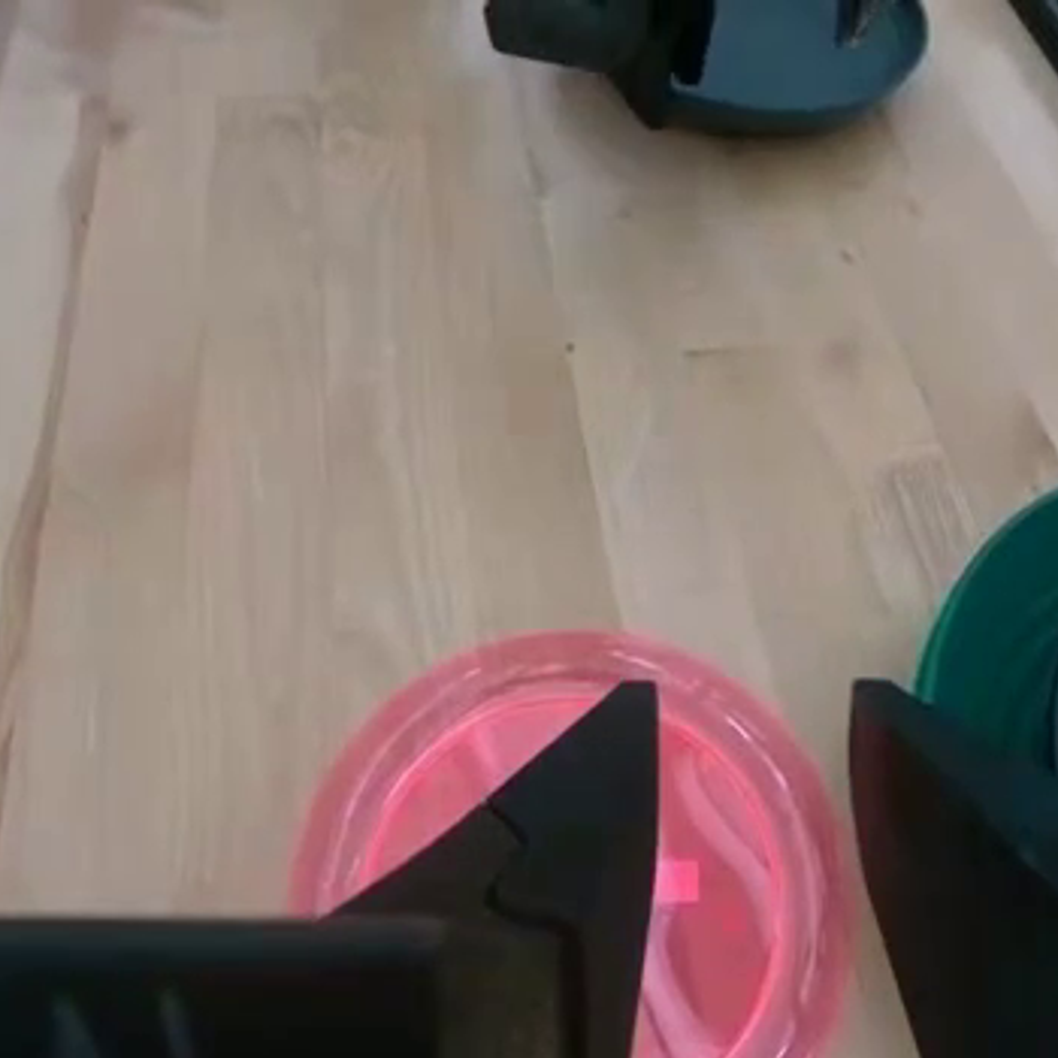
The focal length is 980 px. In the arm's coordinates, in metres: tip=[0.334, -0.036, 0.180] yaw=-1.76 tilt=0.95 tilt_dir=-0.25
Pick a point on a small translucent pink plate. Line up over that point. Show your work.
Small translucent pink plate: at (730, 817)
Going straight down, the gripper lands at: (635, 999)
Offset right in the picture ≈ 0.027 m
Offset up in the picture ≈ 0.050 m
Picture right, in the arm's axes = (cos(yaw), sin(yaw)) = (cos(-1.76), sin(-1.76)) = (-0.188, -0.982)
Picture up, in the arm's axes = (-sin(yaw), cos(yaw)) = (0.982, -0.188)
Move = offset right × picture right + offset up × picture up = 0.027 × (-0.188, -0.982) + 0.050 × (0.982, -0.188) = (0.044, -0.036) m
Target = tip + move = (0.334, -0.036) + (0.044, -0.036) = (0.378, -0.072) m
Length of the move = √(0.044² + (-0.036)²) = 0.057 m
Already lined up (within 0.02 m)? 0.057 ≥ 0.02, so no
